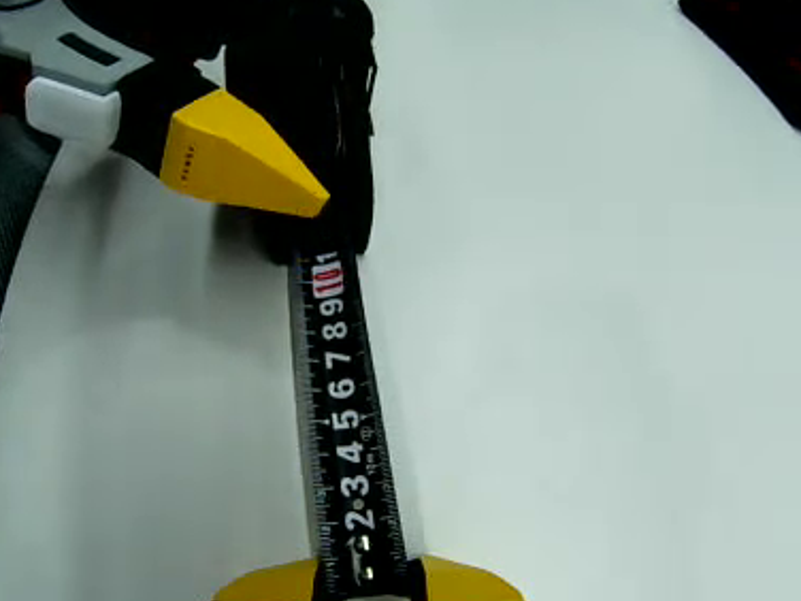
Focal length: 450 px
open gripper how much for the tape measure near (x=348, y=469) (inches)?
I'd put it at 0.9 in.

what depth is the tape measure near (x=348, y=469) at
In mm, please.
About 115 mm from the camera.

